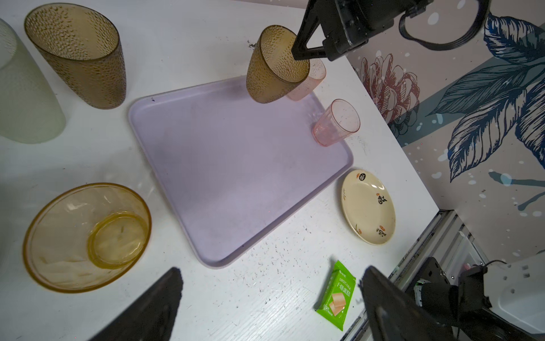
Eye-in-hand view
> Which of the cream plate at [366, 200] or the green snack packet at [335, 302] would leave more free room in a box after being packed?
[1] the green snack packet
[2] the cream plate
[1]
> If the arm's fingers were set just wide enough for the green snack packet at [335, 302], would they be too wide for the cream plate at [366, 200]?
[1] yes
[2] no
[2]
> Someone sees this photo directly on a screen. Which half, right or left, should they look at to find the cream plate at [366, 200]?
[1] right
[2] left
[1]
